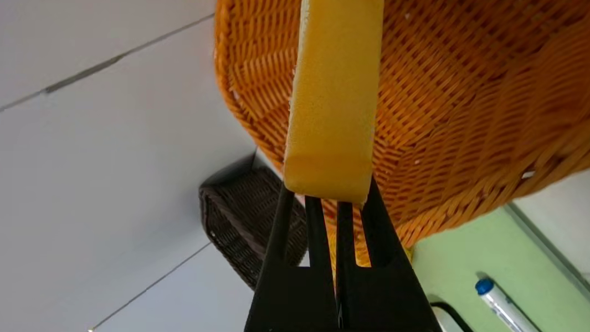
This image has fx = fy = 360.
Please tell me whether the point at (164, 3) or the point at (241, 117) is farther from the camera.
The point at (241, 117)
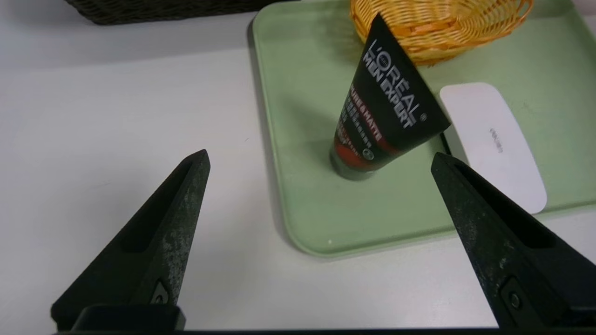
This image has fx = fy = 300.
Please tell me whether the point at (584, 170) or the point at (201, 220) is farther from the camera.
The point at (584, 170)
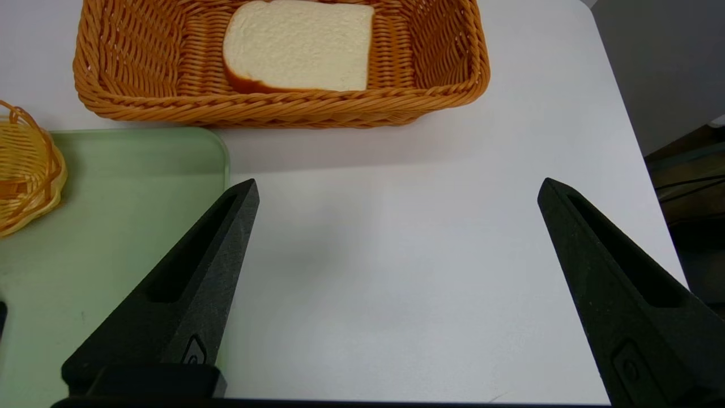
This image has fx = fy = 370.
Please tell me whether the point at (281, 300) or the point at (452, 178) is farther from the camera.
The point at (452, 178)
